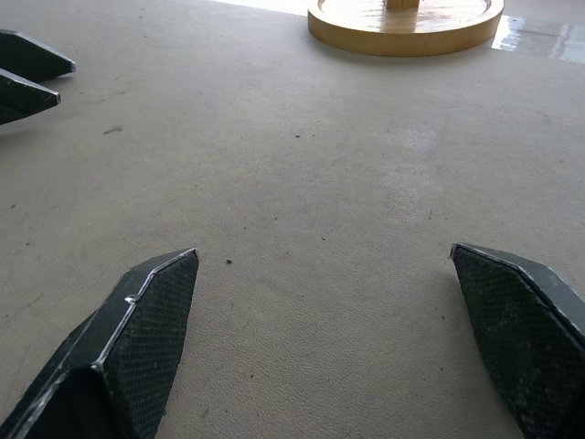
Q1. Give me the range from the camera to the point at x=422, y=127. Measure in m. Round it. Answer in JSON.
A1. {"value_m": 0.16}

Q2. In the actual world, the point at x=422, y=127 is how far from the point at x=178, y=276? Measure in m. Round it. Answer in JSON.
A2. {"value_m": 0.13}

Q3. Measure how far the point at x=26, y=105 and the point at x=165, y=316 are from each other. Measure in m. Round it. Answer in JSON.
A3. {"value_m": 0.16}

Q4. What's the depth of the point at x=26, y=105 in this frame? Measure in m. Round it. Answer in JSON.
A4. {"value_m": 0.17}

